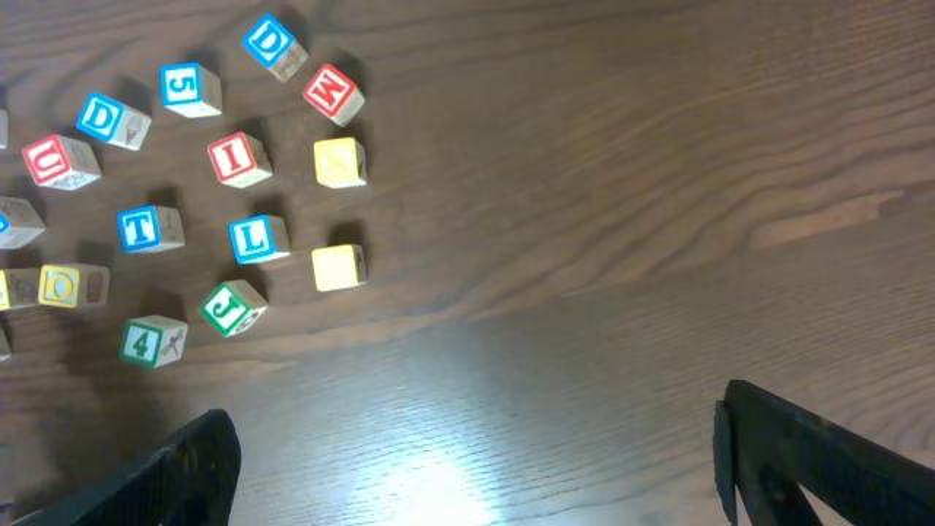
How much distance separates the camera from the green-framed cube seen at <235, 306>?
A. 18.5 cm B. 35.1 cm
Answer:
B
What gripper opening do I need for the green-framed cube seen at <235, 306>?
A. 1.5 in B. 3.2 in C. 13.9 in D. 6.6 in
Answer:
A
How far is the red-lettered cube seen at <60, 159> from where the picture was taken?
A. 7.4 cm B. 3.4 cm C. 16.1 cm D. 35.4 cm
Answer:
D
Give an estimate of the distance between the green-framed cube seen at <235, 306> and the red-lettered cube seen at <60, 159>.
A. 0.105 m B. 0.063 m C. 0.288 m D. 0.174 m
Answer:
D
